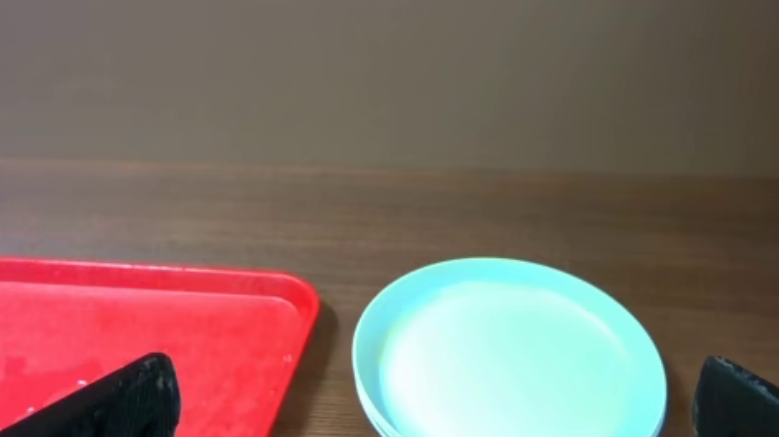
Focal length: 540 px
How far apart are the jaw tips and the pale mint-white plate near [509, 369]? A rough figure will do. 25 cm.
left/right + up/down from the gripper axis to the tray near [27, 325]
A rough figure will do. Left: 29 cm and down: 17 cm.
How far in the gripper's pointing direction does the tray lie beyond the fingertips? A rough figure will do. 22 cm.
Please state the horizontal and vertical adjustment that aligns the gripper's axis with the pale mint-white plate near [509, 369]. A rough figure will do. Right: 4 cm and down: 17 cm.
